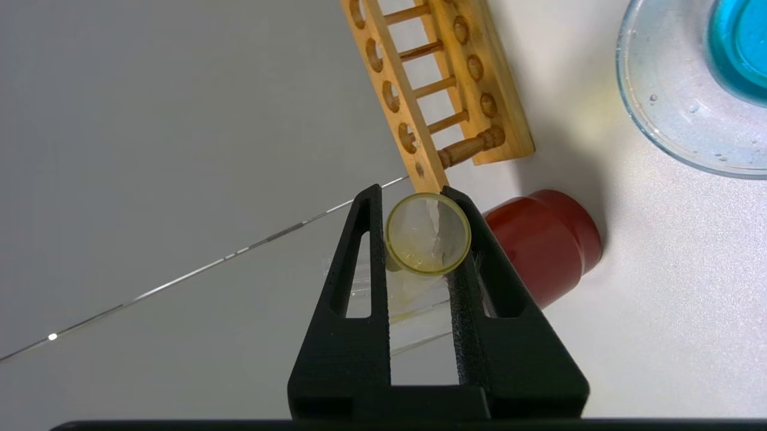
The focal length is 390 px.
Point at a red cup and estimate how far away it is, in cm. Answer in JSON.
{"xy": [541, 225], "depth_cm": 25.5}
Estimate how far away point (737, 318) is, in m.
0.21
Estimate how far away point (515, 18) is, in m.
0.25
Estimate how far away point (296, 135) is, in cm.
44.0
